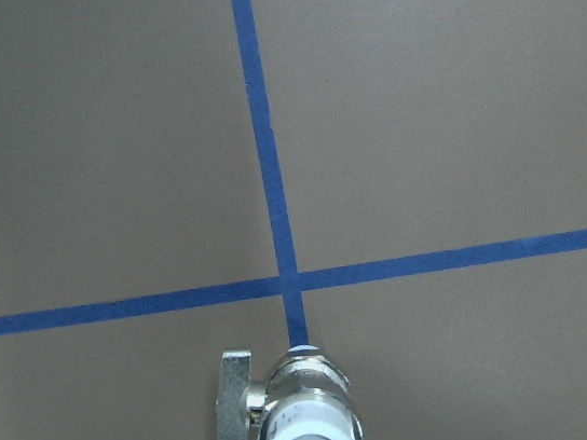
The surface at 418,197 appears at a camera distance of 0.261m.
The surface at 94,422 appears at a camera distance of 0.267m.
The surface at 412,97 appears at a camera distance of 0.259m.
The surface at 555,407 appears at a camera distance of 0.263m.
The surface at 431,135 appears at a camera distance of 0.260m.
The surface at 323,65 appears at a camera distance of 0.259m.
